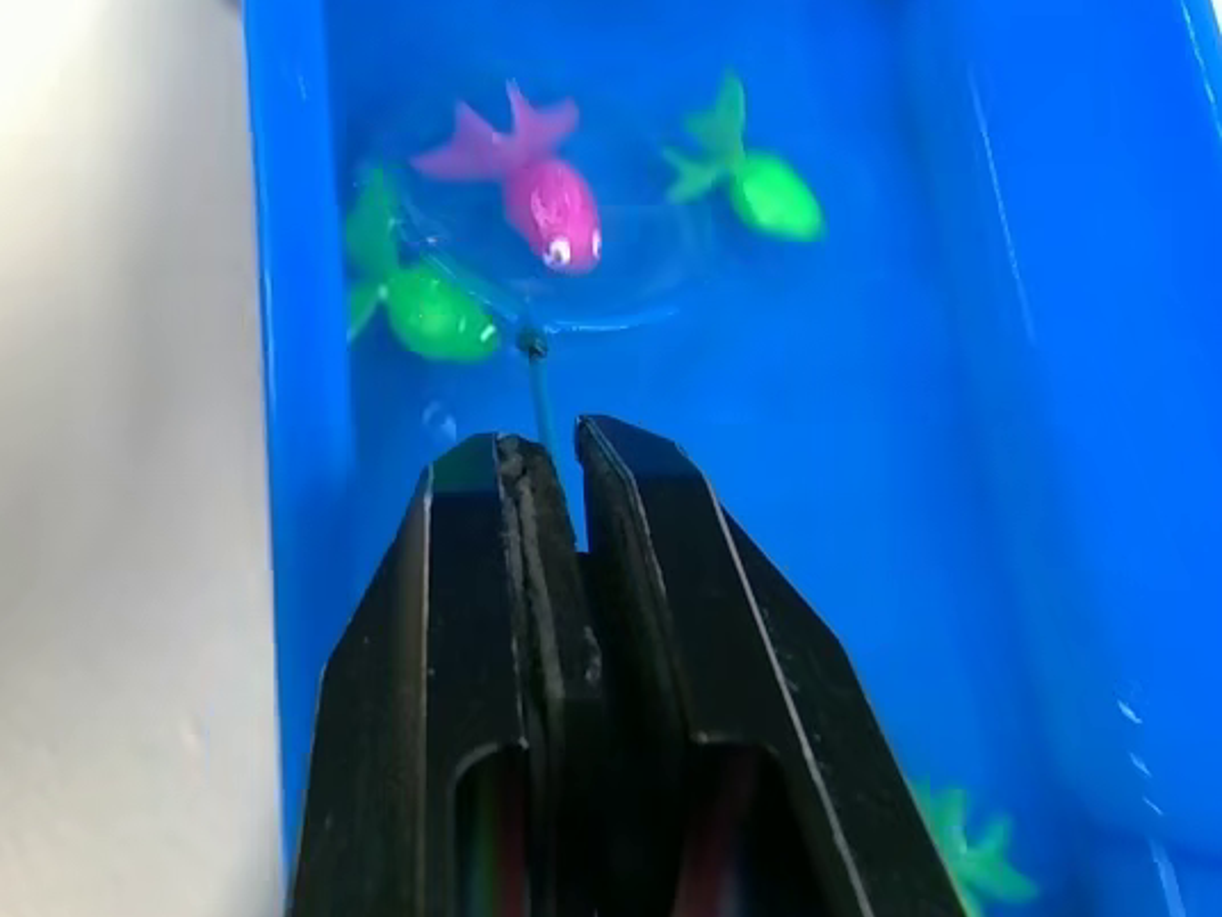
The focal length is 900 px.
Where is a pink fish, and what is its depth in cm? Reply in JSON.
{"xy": [550, 208], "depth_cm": 16.7}
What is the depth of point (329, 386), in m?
0.108
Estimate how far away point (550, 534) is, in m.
0.072
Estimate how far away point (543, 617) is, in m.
0.064
